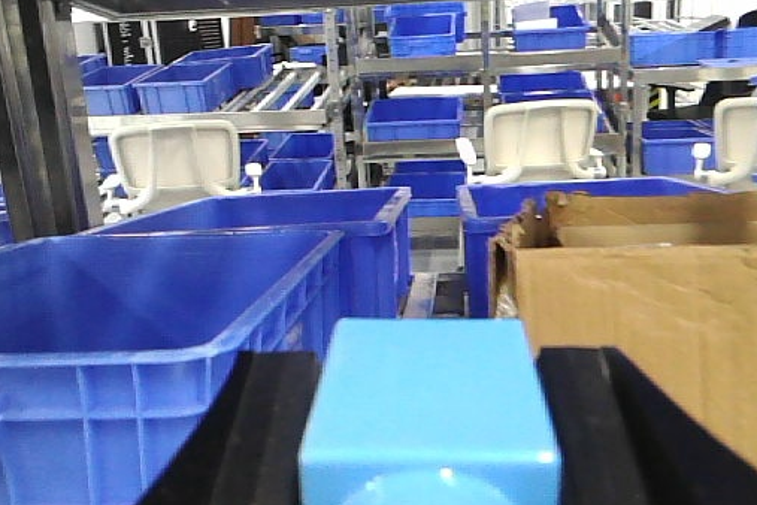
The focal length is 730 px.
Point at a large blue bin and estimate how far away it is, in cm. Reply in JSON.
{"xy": [76, 389], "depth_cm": 33.4}
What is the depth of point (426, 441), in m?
0.087
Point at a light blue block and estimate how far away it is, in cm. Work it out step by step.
Position in the image: (432, 457)
Edge pixels: (300, 451), (557, 451)
Size in the image = 557 - 300 = 257 px
Actual size ~ 3.0 cm
Distance = focal length * actual size / size in the image = 730 * 3.0 / 257 = 8.5 cm
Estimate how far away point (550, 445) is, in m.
0.087
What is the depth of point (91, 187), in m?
0.991
